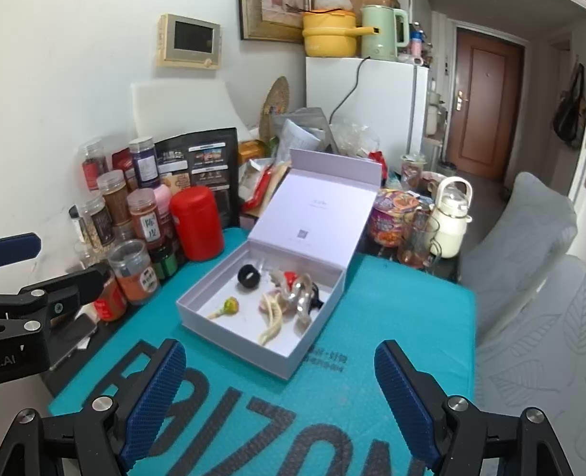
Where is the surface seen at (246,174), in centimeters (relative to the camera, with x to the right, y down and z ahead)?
(-11.8, -16.6, 74.2)

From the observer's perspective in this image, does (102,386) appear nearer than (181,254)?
Yes

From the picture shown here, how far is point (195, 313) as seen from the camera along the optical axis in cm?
44.8

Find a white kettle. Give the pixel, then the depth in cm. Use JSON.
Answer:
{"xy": [452, 218], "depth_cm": 60.4}

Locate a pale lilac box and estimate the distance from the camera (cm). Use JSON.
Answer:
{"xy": [285, 362], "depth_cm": 38.5}

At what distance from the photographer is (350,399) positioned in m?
0.375

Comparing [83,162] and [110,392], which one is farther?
[83,162]

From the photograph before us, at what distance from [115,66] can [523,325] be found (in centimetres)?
103.8

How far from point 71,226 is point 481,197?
11.275 feet

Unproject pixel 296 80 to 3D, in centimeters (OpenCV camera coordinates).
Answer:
(2.4, -71.7, 120.4)

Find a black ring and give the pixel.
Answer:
(248, 278)

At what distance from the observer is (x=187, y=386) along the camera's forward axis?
1.271 feet

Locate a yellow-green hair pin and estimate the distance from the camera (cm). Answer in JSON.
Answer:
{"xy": [227, 308], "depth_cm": 50.8}

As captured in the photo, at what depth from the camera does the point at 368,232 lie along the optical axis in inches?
28.64

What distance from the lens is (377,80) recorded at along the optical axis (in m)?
1.011

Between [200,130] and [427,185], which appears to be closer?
[200,130]

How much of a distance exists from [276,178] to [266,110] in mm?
274

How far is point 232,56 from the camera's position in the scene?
0.837m

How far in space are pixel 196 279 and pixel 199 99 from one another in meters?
0.524

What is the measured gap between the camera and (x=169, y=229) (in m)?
0.639

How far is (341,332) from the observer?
1.584ft

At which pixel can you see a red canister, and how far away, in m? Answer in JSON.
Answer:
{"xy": [197, 223], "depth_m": 0.606}
